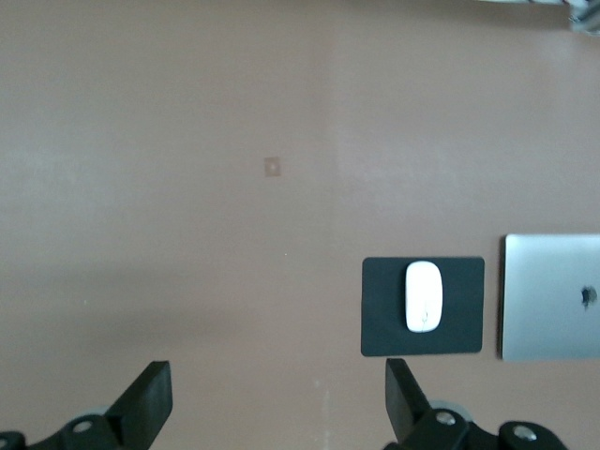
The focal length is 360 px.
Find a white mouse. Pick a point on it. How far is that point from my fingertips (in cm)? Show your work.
Where the fingertips would meet: pixel (280, 366), depth: about 16.4 cm
White mouse: pixel (424, 299), depth: about 57.4 cm
Forward = object depth - fingertip depth = 57.4 - 16.4 = 41.0 cm
Right of the fingertips: about 20.2 cm
Down from the fingertips: about 4.9 cm
Straight-line distance = sqrt(forward^2 + right^2 + down^2) = sqrt(41.0^2 + 20.2^2 + 4.9^2) = 46.0 cm
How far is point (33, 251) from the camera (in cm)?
53.2
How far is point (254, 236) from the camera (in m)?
0.561
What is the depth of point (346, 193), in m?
0.572
